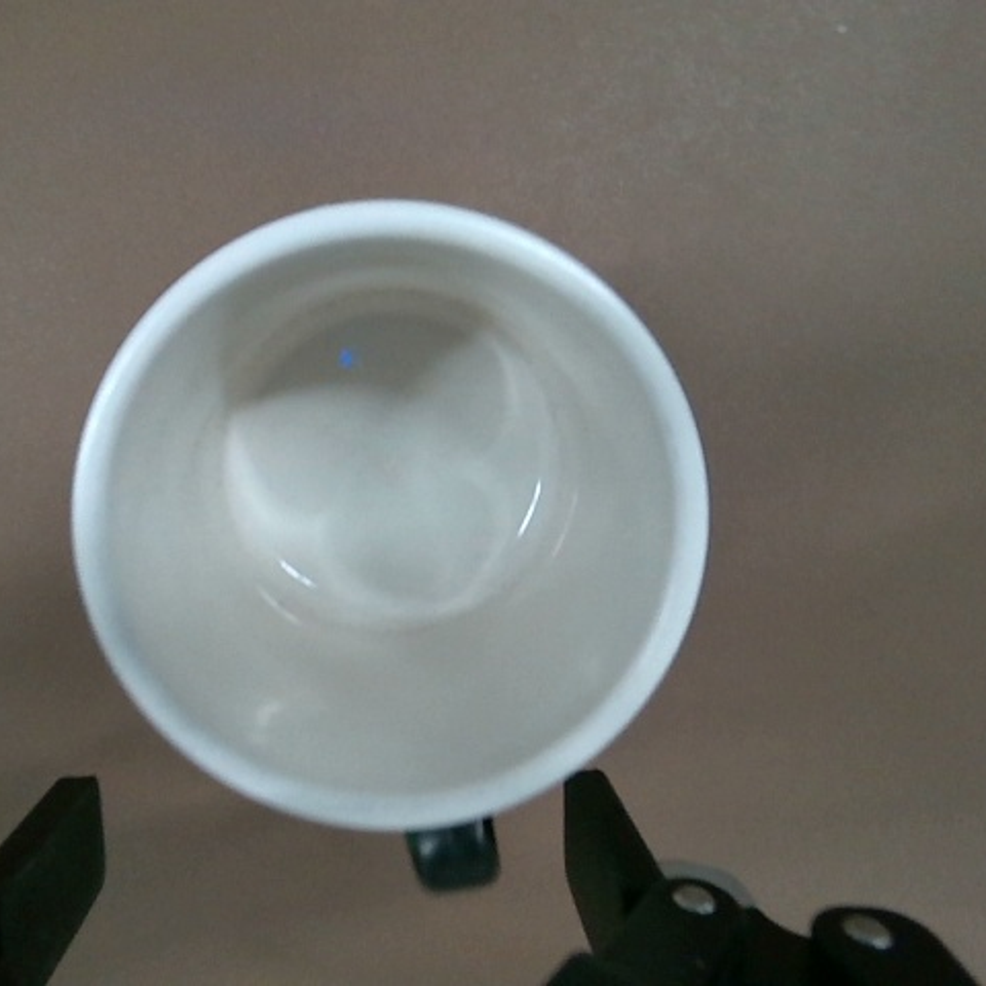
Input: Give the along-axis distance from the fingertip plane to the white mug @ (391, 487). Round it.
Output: 4 cm
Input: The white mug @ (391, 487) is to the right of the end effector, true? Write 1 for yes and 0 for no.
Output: 1
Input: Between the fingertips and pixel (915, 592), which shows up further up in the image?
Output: pixel (915, 592)
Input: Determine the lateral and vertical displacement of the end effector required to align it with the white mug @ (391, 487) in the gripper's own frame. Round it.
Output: right: 1 cm, up: 6 cm
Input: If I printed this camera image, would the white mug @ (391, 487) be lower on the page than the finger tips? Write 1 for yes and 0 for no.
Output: 0
